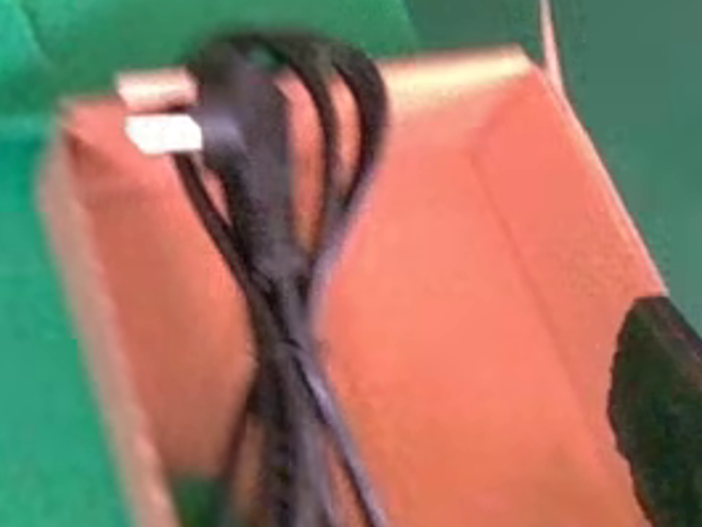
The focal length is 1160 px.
- measured depth of the box at column 501, row 308: 17 inches
- measured depth of point column 266, row 446: 13 inches
- point column 64, row 94 distance from lens: 15 inches
- estimated depth of point column 144, row 297: 14 inches
- the box at column 501, row 308 → point column 266, row 446 length: 5 inches
- dist point column 282, row 1 to point column 75, row 345: 7 inches
- deeper of point column 282, row 1 and point column 274, row 411: Point column 282, row 1
